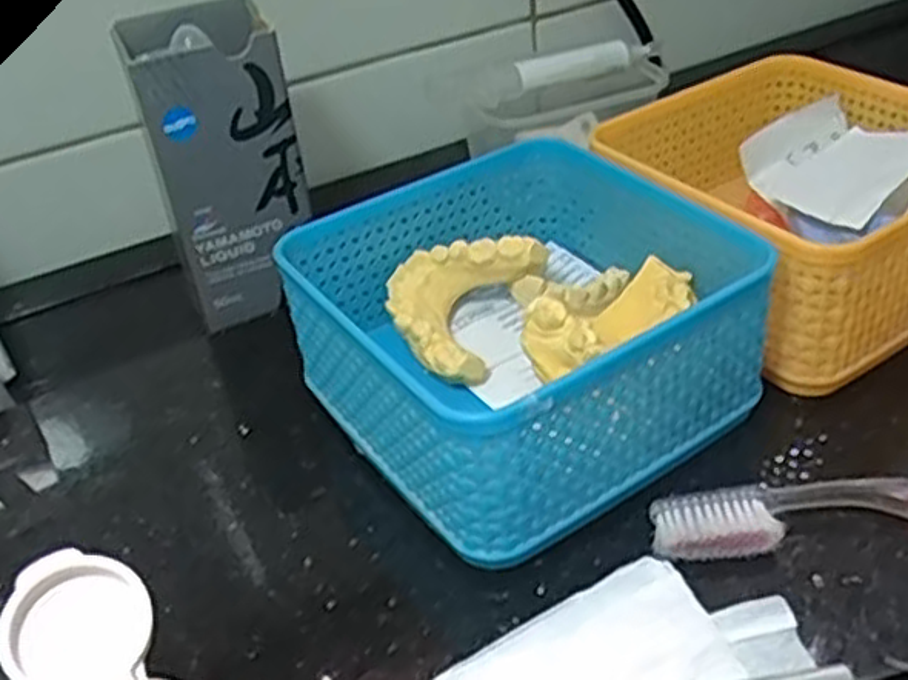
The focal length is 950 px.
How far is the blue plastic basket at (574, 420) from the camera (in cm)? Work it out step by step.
Edges: (380, 474), (765, 239)
Actual size ≈ 15.9 cm
Size in pixels = √((765 − 380)² + (474 − 239)²) = 451 px
Depth = focal length × actual size / size in pixels = 950 × 15.9 / 451 = 33.5 cm
